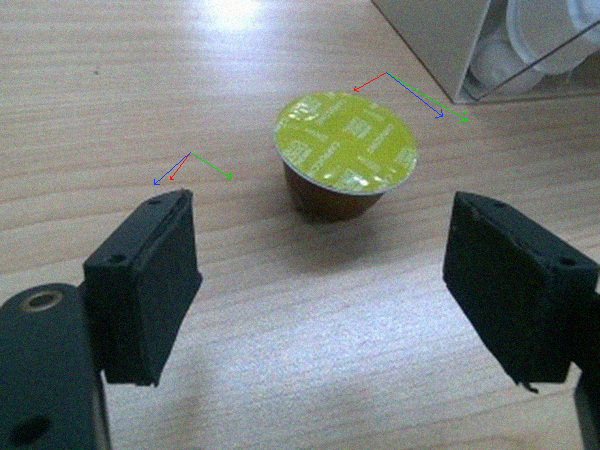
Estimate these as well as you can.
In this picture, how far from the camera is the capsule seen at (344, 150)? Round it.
6in
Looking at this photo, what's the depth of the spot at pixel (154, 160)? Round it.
7in
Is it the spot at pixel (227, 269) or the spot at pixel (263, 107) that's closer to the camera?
the spot at pixel (227, 269)
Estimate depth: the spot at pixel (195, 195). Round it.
7in
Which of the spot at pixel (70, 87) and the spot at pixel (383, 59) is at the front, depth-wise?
the spot at pixel (70, 87)
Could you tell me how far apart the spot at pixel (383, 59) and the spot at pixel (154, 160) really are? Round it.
6in
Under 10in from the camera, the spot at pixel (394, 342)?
yes
